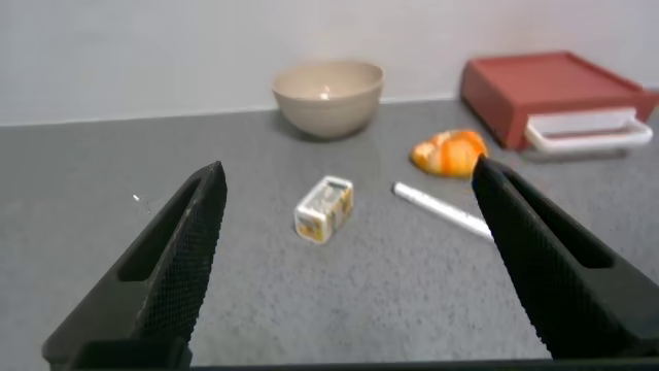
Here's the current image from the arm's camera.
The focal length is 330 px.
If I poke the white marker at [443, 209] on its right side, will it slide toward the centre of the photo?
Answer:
yes
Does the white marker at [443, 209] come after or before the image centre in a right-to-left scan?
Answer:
before
